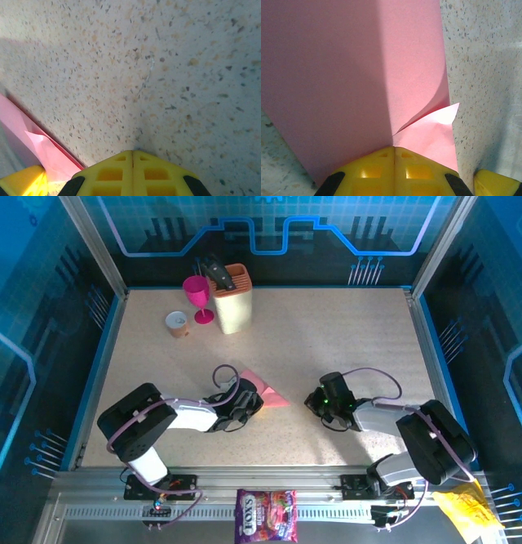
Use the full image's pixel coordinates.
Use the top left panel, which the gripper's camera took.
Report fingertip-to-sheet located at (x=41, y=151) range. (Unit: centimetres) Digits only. 13.7
